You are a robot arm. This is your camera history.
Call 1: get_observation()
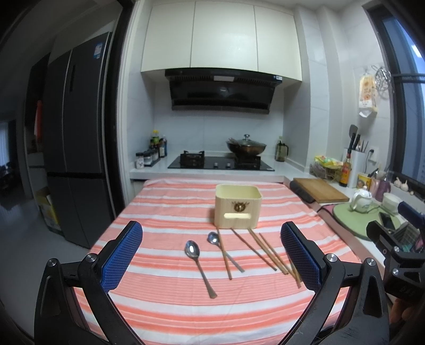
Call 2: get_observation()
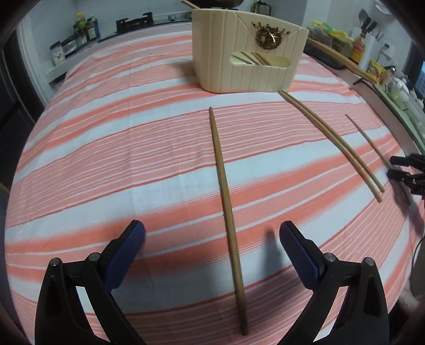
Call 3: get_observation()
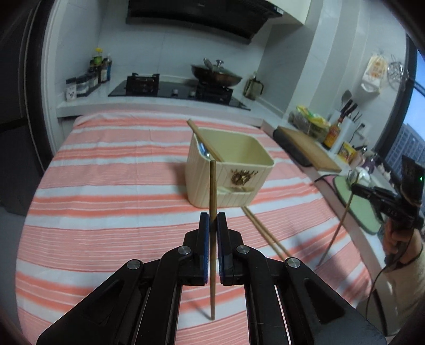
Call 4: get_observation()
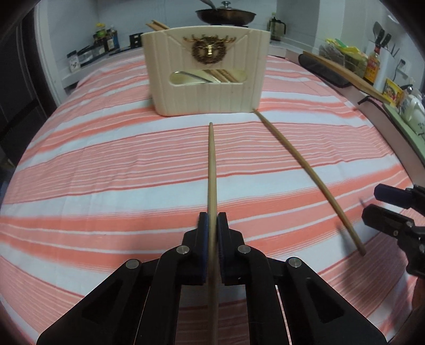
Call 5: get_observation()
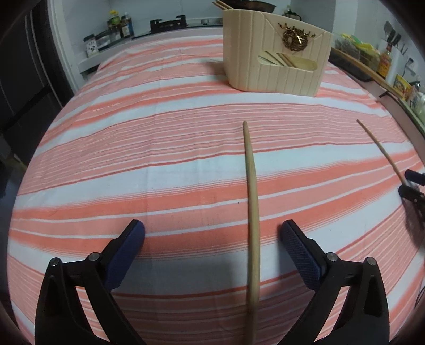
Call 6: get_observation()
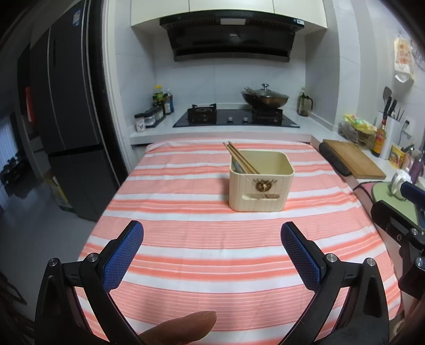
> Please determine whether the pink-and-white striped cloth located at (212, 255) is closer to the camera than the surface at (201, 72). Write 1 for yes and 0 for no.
1
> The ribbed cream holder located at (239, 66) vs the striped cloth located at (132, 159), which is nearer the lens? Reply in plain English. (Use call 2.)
The striped cloth, by the look of it.
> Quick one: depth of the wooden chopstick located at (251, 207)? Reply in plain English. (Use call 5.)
0.116 m.
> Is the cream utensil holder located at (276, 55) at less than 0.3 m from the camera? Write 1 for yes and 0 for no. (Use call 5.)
1
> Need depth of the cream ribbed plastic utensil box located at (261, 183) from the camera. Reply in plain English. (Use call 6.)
0.368 m or so.
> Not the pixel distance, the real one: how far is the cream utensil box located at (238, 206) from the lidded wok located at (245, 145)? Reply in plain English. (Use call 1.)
Roughly 0.686 m in a straight line.
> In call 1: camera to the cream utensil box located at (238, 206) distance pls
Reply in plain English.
0.529 m from the camera.
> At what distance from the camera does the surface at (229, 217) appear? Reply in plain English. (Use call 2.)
It's about 0.126 m away.
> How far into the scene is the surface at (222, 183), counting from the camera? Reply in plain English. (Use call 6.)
It's about 0.535 m away.
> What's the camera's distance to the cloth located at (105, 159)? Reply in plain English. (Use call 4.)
It's 0.170 m away.
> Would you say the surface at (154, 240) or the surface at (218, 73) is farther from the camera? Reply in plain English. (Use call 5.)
The surface at (218, 73) is more distant.
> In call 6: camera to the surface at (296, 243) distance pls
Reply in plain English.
The surface at (296, 243) sits about 0.082 m away.
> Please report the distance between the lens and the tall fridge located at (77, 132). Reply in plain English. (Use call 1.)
About 0.845 m.
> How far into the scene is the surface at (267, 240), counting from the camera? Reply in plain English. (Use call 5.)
The depth is 0.103 m.
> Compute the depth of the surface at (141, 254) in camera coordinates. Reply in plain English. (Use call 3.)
Depth: 0.232 m.
